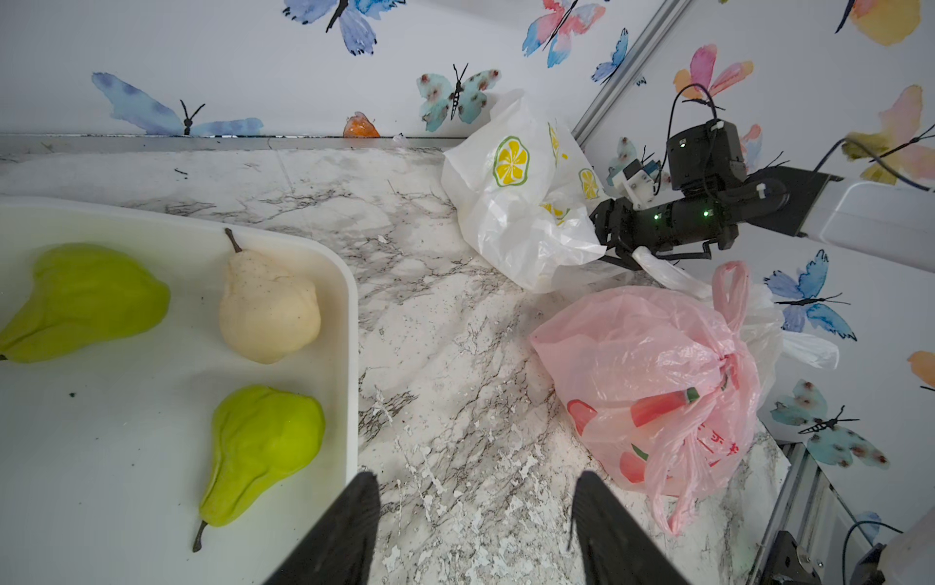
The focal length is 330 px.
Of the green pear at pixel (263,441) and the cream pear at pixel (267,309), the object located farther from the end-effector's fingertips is the cream pear.
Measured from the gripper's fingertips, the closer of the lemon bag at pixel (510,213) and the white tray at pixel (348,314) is the white tray.
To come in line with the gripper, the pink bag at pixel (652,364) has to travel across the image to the left.
